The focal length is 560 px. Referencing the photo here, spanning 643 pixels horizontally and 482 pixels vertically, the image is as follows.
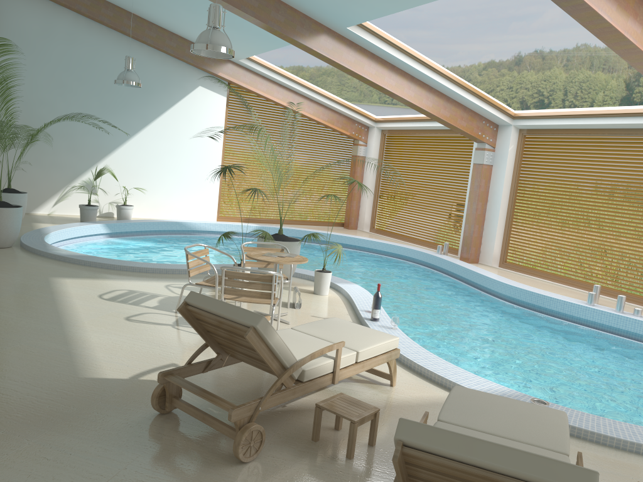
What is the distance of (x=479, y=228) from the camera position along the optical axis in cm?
1230

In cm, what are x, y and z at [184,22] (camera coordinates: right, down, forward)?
(-299, -476, 1215)

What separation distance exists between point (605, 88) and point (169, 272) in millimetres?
15275

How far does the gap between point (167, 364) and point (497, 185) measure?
30.4 ft

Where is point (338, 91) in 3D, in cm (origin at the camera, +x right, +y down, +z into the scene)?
(66, -575, 2137)

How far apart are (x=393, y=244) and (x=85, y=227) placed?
6.95 metres

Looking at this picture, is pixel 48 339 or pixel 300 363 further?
pixel 48 339

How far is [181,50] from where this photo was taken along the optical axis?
43.8ft

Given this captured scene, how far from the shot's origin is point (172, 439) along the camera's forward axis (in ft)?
11.4

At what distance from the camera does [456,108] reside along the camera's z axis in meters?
11.4

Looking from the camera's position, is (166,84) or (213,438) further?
(166,84)

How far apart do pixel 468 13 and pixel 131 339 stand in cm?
1864

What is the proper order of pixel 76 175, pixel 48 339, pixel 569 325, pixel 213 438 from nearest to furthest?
pixel 213 438, pixel 48 339, pixel 569 325, pixel 76 175

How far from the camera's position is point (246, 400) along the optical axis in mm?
4137

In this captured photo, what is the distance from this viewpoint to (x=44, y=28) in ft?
40.0

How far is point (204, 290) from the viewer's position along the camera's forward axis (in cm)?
731

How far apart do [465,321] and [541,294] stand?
1838 mm

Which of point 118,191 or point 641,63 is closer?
point 641,63

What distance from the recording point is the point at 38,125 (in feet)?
40.8

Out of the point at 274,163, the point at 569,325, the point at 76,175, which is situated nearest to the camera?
the point at 274,163

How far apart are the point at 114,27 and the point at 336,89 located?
405 inches

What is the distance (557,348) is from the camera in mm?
7321

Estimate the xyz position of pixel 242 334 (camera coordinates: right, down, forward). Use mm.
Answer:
(-486, 575, 3436)
